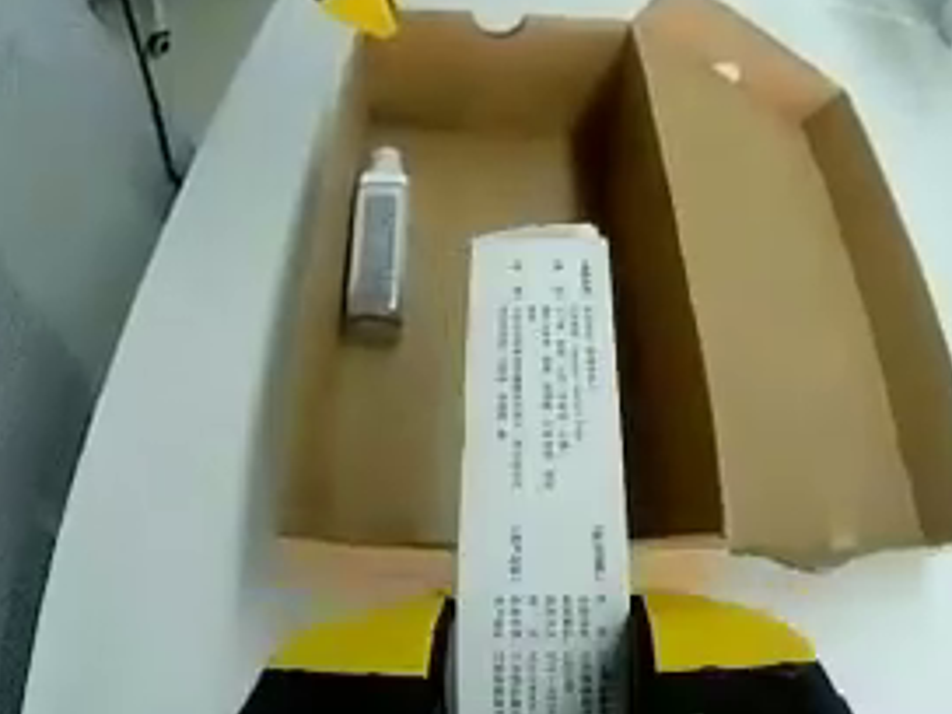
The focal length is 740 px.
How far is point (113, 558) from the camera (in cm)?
28.0
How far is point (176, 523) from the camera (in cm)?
29.5
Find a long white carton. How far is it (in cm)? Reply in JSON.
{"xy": [540, 645], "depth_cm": 10.3}
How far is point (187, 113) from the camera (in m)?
1.49
